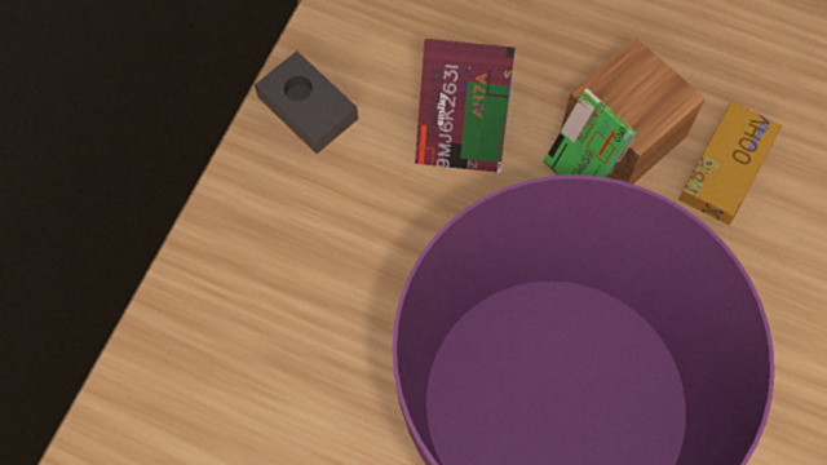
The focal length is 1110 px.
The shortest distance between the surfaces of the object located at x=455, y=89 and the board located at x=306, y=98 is 4 centimetres.
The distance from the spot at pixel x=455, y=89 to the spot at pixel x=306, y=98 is 10 centimetres.
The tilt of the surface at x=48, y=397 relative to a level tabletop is 90 degrees.
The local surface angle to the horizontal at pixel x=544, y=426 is 0 degrees.
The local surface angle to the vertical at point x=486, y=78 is 38 degrees.
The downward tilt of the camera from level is 68 degrees.
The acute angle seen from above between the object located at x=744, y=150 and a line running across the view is 60 degrees.
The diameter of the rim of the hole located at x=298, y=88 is 2 centimetres.
